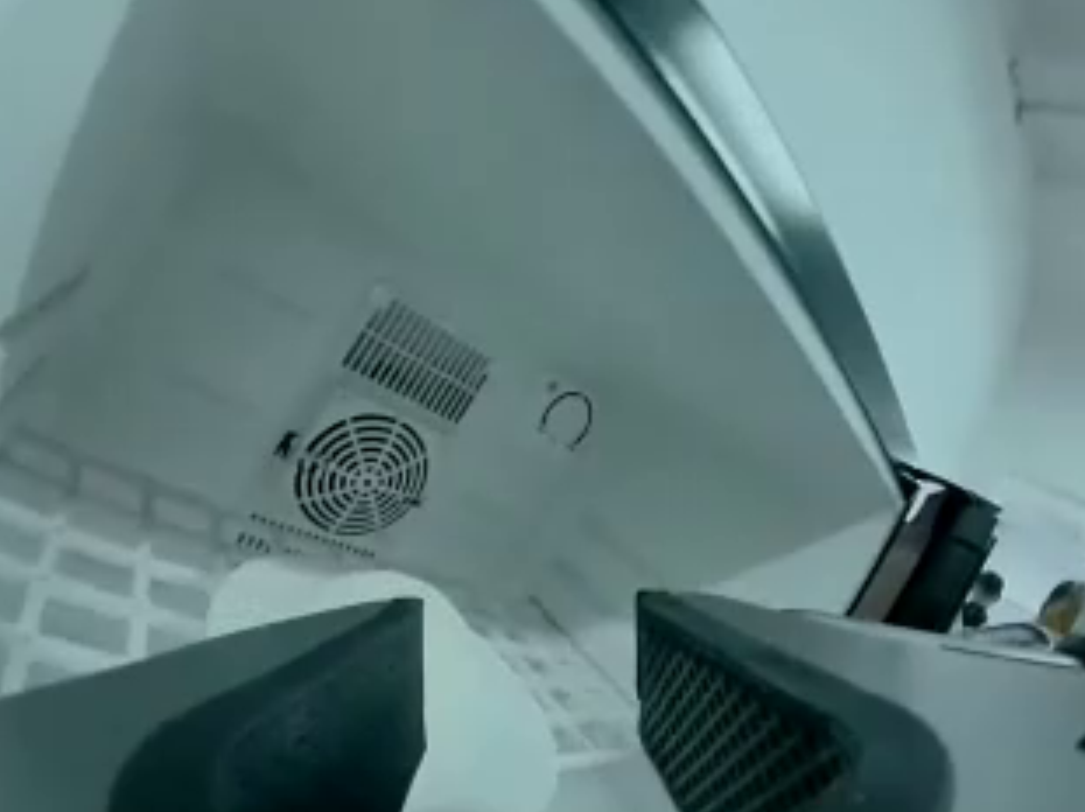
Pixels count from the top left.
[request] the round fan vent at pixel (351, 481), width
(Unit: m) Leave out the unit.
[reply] 0.080
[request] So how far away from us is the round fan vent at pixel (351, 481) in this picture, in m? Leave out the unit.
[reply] 0.288
